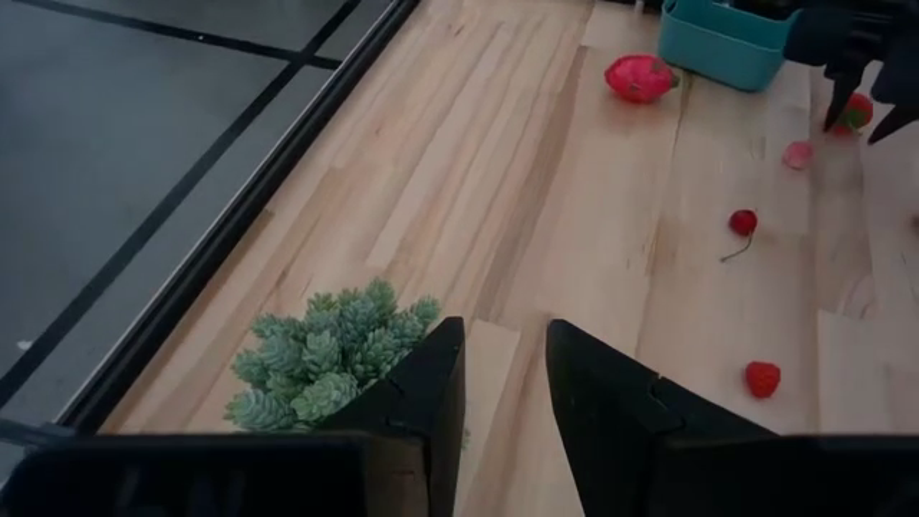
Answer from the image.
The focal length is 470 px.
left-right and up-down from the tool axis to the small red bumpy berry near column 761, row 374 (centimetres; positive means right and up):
[21.8, -14.5]
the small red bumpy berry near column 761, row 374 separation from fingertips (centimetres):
33.4
